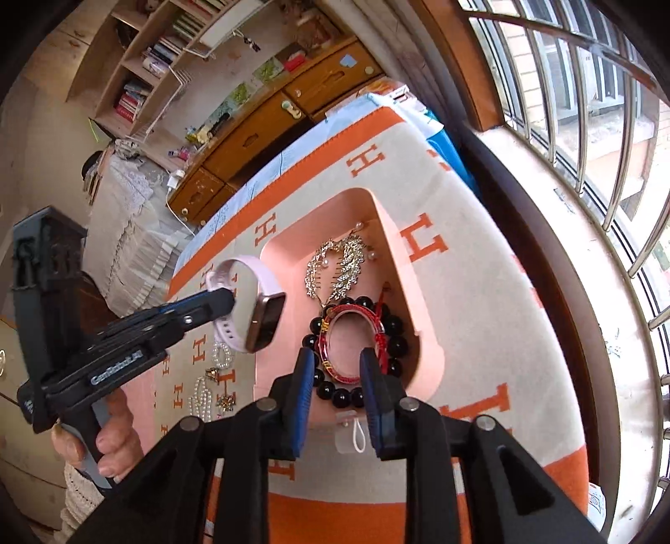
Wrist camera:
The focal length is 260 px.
> the spot at pixel x=301, y=436 further from lens than the gold leaf comb at x=339, y=268
True or false?
False.
> Pick the farther one: the spot at pixel x=350, y=360 or the spot at pixel x=457, y=323. Answer in a sentence.
The spot at pixel x=350, y=360 is more distant.
> Could you work out the distance between the spot at pixel x=301, y=436 and the gold leaf comb at x=339, y=268, in centimeters? Tell me briefly.
Best guess: 16.2 cm.
> Given 20 cm, is the spot at pixel x=305, y=372 nearer the camera than that? True or false?
True.
> The spot at pixel x=457, y=323 is how far from the spot at pixel x=350, y=360, in centimeters? Answer in a sentence.
They're about 8.6 cm apart.
> Of the spot at pixel x=216, y=289 and the spot at pixel x=487, y=399, is the latter farther from the camera? True or false?
False.
